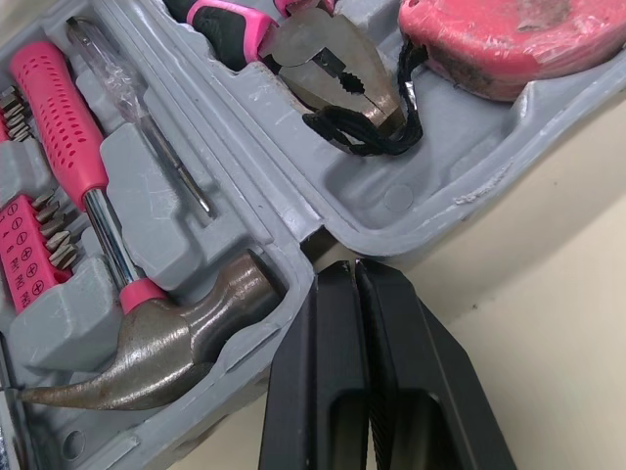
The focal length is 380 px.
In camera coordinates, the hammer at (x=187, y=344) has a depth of 3.8 inches.
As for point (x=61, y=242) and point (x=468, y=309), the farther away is point (x=61, y=242).
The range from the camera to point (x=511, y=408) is 3.3 inches.
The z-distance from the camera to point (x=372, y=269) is 3.5 inches.
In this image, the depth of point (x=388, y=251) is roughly 3.4 inches.
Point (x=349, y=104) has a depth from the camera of 4.2 inches.
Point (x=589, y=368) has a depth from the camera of 3.2 inches.
